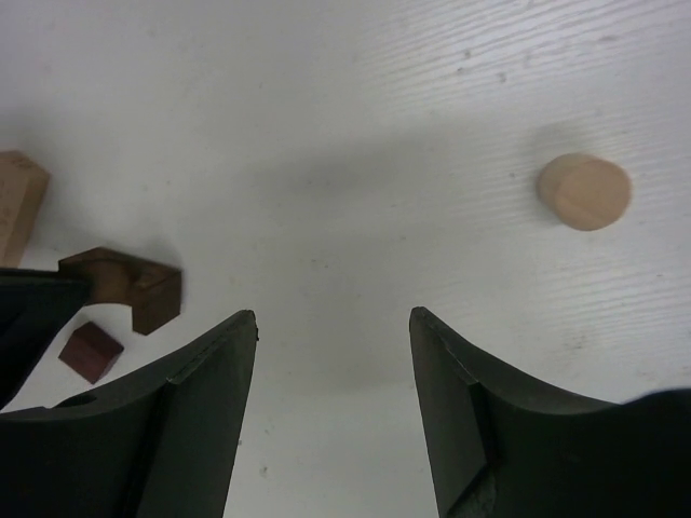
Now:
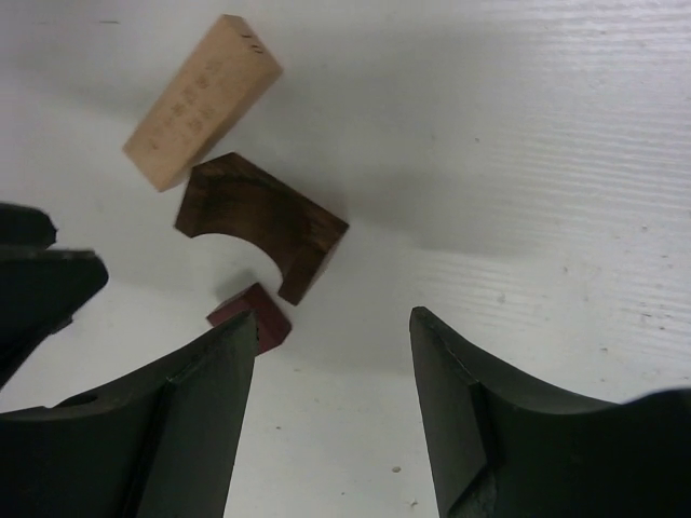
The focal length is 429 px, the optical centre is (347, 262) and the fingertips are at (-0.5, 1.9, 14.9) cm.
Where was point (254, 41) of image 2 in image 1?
[23, 162]
